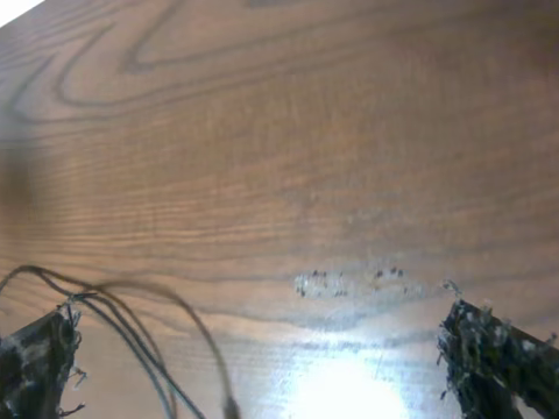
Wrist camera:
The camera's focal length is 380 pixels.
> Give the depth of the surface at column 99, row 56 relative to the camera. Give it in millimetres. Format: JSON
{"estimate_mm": 351}
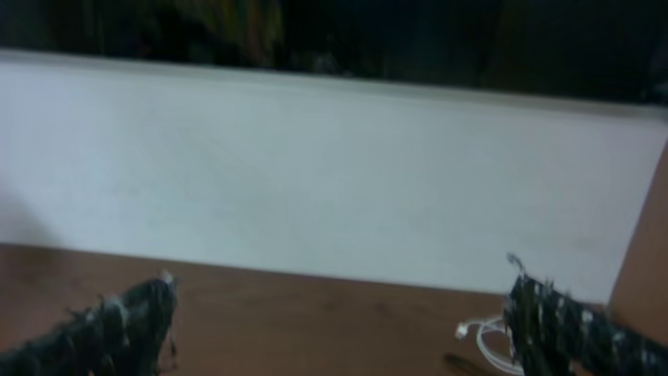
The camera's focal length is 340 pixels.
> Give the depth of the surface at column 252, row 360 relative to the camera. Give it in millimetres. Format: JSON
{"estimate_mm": 468}
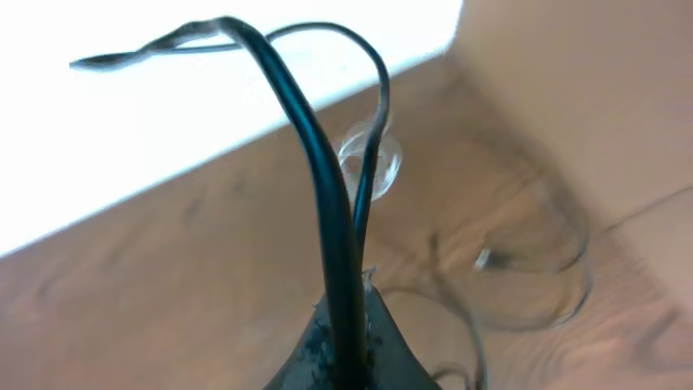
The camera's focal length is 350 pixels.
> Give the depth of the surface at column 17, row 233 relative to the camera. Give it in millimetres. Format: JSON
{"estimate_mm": 545}
